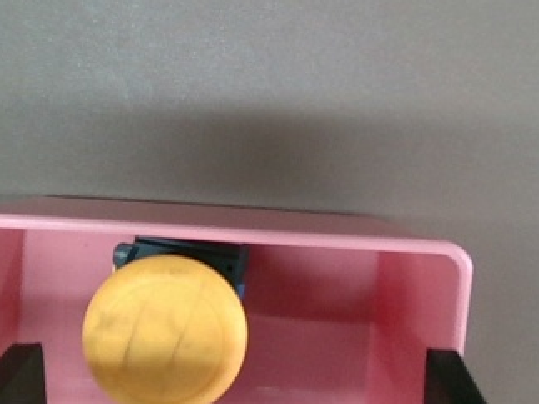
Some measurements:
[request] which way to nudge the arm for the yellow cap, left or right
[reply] left
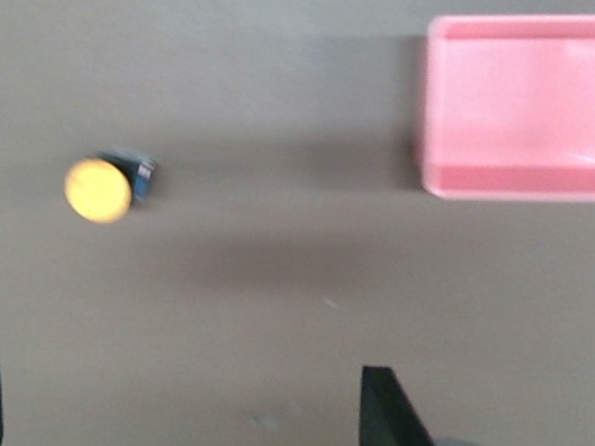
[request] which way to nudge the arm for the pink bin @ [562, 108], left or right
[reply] right
